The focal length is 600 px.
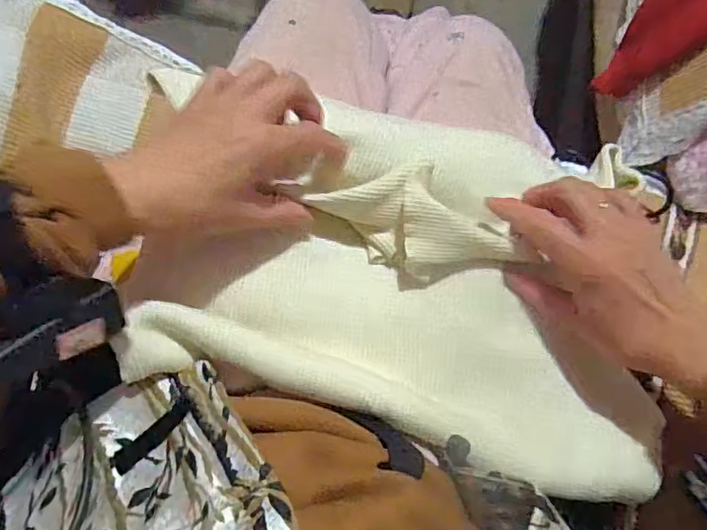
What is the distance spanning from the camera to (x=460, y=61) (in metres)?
0.489

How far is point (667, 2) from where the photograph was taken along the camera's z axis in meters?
0.525

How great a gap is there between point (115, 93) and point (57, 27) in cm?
6.5

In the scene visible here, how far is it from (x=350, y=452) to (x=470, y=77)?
31.9cm

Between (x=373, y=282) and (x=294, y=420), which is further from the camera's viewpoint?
(x=373, y=282)

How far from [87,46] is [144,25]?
1.977 ft

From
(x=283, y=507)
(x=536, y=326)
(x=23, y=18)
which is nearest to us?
(x=283, y=507)

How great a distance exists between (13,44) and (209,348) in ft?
0.995

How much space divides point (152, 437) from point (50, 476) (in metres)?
0.069

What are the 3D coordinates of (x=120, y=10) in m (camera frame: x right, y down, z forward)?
(-0.407, -0.445, 1.030)

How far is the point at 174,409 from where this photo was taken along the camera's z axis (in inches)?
13.33

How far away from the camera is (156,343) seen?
35.5 cm

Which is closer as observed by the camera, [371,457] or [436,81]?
[371,457]

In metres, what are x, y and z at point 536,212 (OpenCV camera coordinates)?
(0.115, -0.033, 0.378)

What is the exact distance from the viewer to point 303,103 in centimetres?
36.3

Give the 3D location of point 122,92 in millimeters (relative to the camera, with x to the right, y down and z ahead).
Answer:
(-202, -151, 516)

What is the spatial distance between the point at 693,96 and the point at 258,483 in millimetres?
458

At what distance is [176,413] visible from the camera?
33.7cm

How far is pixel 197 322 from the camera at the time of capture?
35.5cm

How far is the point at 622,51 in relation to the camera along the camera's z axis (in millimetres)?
558

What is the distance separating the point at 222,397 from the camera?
0.330m

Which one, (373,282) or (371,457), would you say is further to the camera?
(373,282)

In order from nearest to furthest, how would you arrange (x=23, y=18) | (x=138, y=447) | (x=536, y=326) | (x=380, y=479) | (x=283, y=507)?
1. (x=283, y=507)
2. (x=380, y=479)
3. (x=138, y=447)
4. (x=536, y=326)
5. (x=23, y=18)
